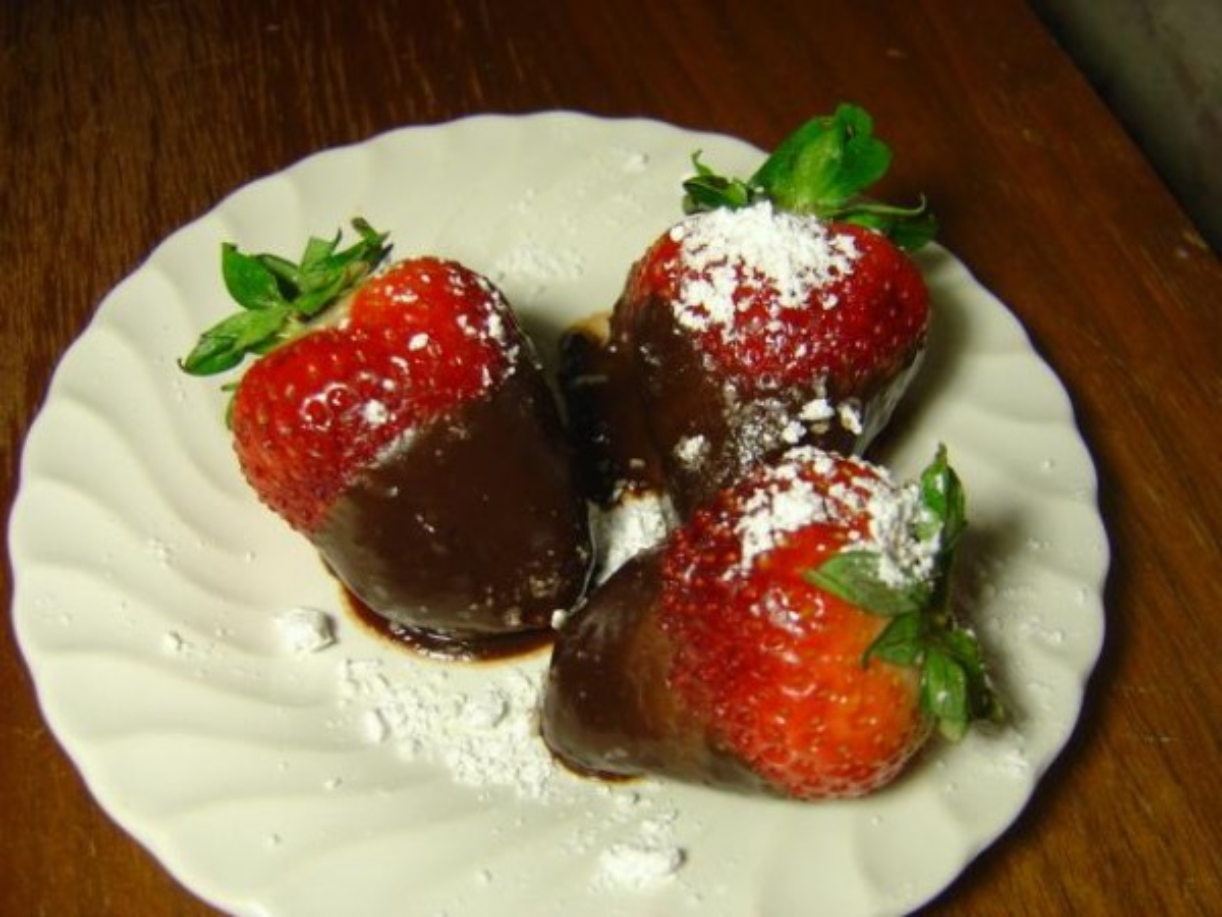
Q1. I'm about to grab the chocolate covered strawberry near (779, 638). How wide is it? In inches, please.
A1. 1.6 inches, roughly.

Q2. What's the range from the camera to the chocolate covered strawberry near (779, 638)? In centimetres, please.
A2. Roughly 27.5 centimetres from the viewpoint.

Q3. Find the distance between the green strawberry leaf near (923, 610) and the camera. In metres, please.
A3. It's about 0.270 metres away.

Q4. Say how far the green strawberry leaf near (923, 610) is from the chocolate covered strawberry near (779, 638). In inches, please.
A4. That's roughly 0.7 inches.

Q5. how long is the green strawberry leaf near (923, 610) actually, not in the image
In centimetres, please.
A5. I'd guess 3.3 centimetres.

